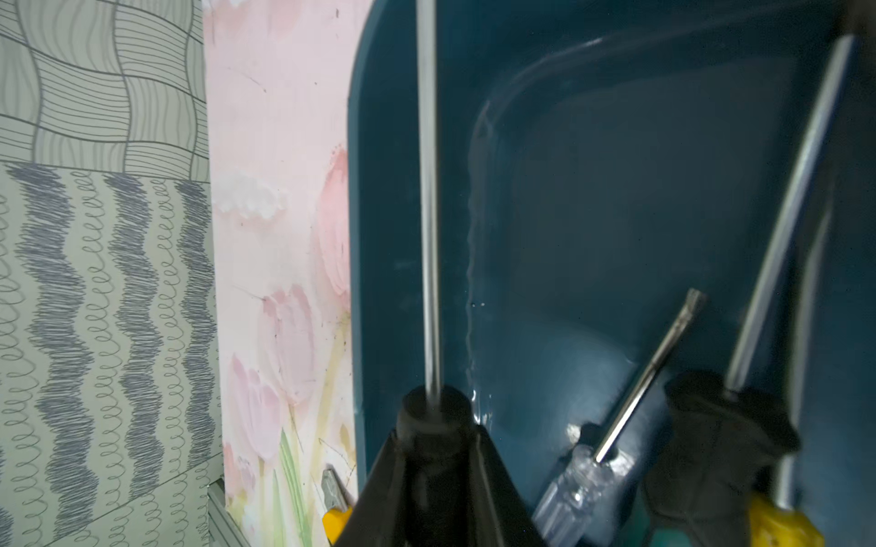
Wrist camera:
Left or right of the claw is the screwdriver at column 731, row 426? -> right
